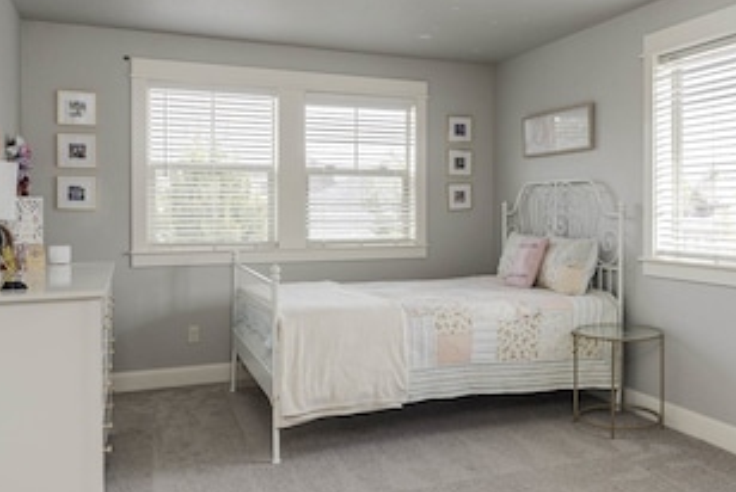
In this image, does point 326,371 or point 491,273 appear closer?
point 326,371

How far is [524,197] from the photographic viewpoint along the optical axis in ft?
18.2

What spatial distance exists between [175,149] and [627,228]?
9.91ft

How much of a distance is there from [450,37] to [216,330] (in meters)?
2.55

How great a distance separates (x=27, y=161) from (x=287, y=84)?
1674 millimetres

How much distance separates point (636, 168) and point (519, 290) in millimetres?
1039

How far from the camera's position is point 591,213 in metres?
4.74

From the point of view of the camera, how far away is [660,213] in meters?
4.10

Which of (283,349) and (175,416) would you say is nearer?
(283,349)

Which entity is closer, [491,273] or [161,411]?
[161,411]

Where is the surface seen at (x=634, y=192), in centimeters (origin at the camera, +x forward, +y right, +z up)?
(430, 155, 31)

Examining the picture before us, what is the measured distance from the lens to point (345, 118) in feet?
18.7

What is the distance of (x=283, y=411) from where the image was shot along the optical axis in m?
3.78

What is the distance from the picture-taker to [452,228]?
597cm

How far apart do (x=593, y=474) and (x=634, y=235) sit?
153 cm

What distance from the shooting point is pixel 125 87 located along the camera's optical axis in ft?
17.4

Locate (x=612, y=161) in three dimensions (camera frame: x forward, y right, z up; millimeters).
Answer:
(4483, 1485, 515)

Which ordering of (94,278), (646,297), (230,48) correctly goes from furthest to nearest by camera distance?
(230,48) > (646,297) > (94,278)

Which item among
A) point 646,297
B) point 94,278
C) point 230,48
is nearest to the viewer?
point 94,278

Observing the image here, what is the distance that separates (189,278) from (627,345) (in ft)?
9.58

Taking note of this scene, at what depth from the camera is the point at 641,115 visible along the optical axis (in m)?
4.19

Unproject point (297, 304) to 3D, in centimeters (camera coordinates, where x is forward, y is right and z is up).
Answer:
(406, -33, -29)

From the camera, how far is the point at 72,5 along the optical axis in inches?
186
